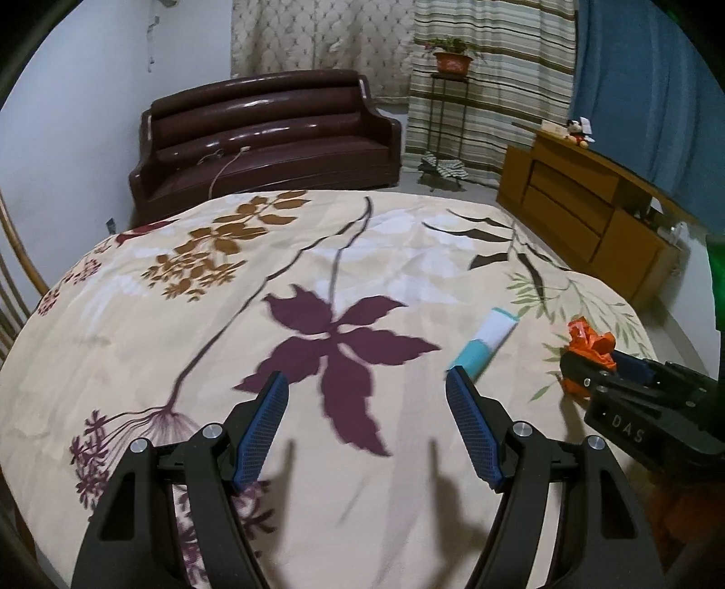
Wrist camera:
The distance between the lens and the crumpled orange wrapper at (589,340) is 5.9in.
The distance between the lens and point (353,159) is 66.7in.
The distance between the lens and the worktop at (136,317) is 7.4in.
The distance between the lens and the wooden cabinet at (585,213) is 43.3in.
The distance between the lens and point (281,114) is 68.3in.
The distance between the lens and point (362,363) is 6.7in.
